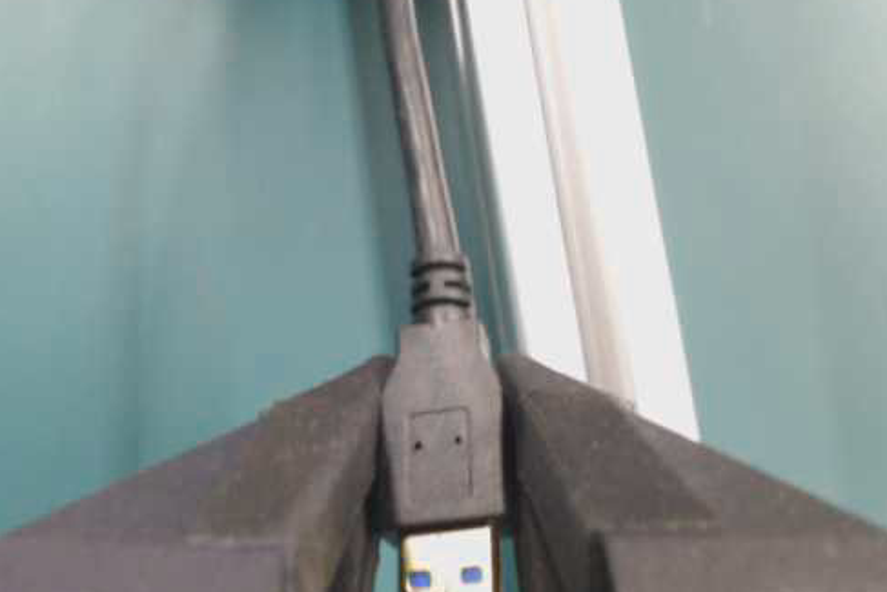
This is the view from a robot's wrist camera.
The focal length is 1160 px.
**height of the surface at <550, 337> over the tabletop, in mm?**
Its height is 25 millimetres.

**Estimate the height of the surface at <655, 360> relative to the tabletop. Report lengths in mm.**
Its height is 26 millimetres.

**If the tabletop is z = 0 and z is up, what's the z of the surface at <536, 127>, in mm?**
It's 24 millimetres up.

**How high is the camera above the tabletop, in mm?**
The camera is at 231 millimetres.

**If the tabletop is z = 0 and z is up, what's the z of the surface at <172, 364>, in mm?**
Its height is 0 millimetres.

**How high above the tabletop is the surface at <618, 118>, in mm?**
It's 26 millimetres up.

